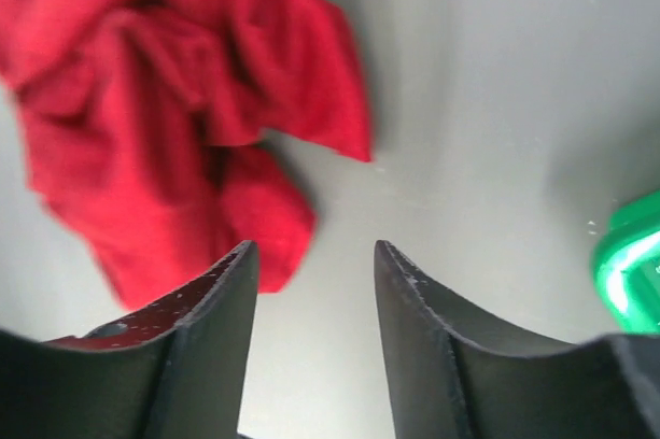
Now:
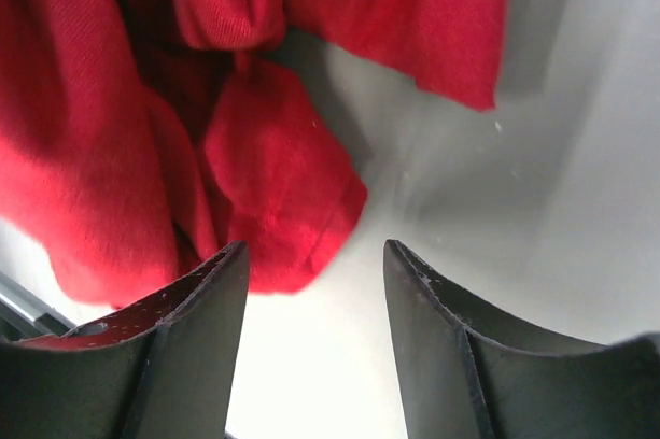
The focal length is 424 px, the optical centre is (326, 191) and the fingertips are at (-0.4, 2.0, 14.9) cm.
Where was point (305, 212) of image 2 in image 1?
[281, 233]
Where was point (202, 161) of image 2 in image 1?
[220, 208]
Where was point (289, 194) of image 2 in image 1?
[271, 223]
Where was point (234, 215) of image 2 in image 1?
[238, 240]
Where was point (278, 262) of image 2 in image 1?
[266, 268]
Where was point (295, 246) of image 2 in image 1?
[277, 256]
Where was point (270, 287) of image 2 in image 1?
[262, 289]
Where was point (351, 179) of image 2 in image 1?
[306, 210]
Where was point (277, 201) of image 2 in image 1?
[263, 228]
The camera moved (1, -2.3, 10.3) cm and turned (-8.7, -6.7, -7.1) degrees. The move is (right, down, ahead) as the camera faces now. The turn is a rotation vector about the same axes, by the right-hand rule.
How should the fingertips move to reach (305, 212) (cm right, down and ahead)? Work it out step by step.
Match in image 1: (281, 233)
Lens distortion: small
With the camera's turn undone = (281, 233) rotated by (8.7, 6.7, 7.1) degrees = (330, 166)
Shift in y = 166 - 212 = -46 px
Pixels from centre = 166 - 191 = -25 px
Depth = (focal length × move down - pixels from centre × move ahead) / shift = (424 × (-2.3) - (-25) × 10.3) / (-46) = (-975.2 - (-257.5)) / (-46) = -717.7 / (-46) = 15.6 cm
Right of the camera = (x - centre x) × depth / focal length = (305 - 326) × 15.6 / 424 = -0.8 cm
Down from the camera = (y - centre y) × depth / focal length = (212 - 191) × 15.6 / 424 = 0.8 cm
Offset = (right, down, depth) - fingertips = (-0.8, 0.8, 15.6) - (-0.4, 2.0, 14.9) = (-0.4, -1.2, 0.7) cm
Between the fingers? maybe
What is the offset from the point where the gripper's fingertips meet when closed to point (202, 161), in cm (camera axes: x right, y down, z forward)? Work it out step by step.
Match in image 1: (220, 208)
Lens distortion: small
With the camera's turn undone = (220, 208) rotated by (8.7, 6.7, 7.1) degrees = (273, 134)
Shift in x = 273 - 202 = 71 px
Pixels from centre = 273 - 326 = -53 px
Depth = (focal length × move right - pixels from centre × move ahead) / shift = (424 × 1 - (-53) × 10.3) / 71 = (424 - (-545.9)) / 71 = 969.9 / 71 = 13.7 cm
Right of the camera = (x - centre x) × depth / focal length = (202 - 326) × 13.7 / 424 = -4.0 cm
Down from the camera = (y - centre y) × depth / focal length = (161 - 191) × 13.7 / 424 = -1.0 cm
Offset = (right, down, depth) - fingertips = (-4.0, -1.0, 13.7) - (-0.4, 2.0, 14.9) = (-3.6, -3.0, -1.2) cm
Between the fingers? no
